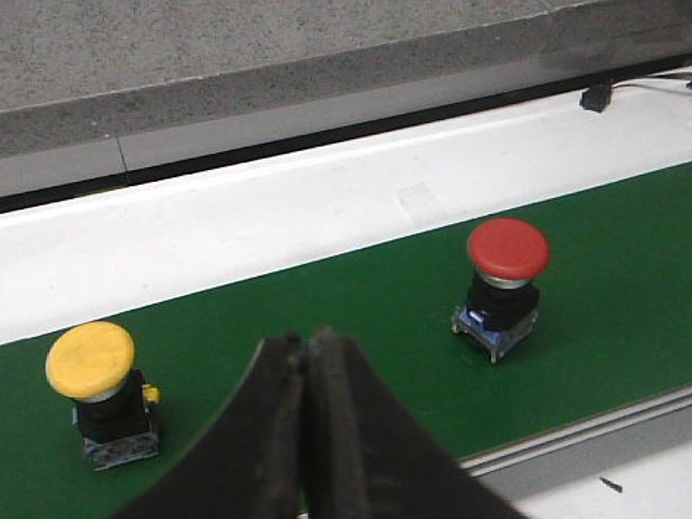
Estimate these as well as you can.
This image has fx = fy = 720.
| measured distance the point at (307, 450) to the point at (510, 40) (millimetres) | 554 |
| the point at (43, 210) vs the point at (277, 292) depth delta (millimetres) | 147 |
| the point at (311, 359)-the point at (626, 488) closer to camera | point at (311, 359) |
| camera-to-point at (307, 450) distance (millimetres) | 108 |
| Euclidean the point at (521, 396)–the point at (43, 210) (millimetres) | 404 |
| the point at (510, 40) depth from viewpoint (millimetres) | 600 |
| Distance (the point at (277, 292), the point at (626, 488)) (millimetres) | 224 |
